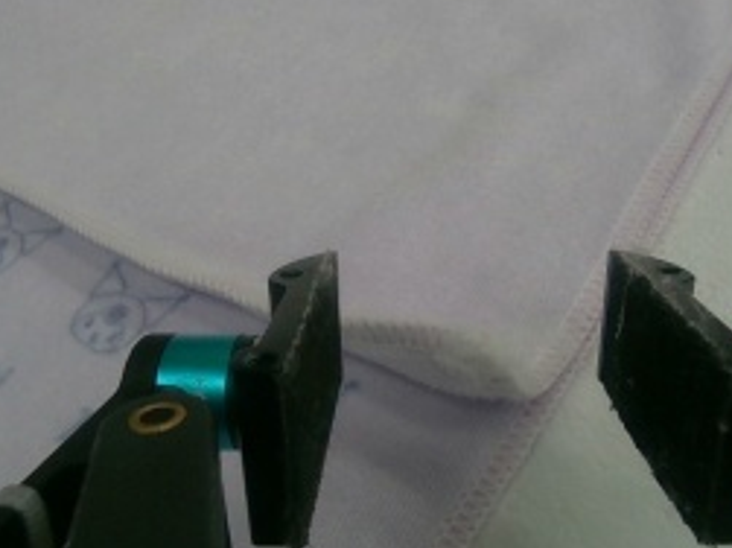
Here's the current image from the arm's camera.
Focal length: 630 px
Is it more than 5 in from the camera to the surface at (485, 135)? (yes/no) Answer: Yes.
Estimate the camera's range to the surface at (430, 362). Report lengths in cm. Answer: 14 cm.
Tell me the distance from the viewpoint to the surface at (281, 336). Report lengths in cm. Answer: 8 cm.
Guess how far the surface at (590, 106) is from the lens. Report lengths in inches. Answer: 7 in.
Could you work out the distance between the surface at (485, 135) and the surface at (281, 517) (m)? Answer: 0.14 m.
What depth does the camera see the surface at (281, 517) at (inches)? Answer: 3 in.
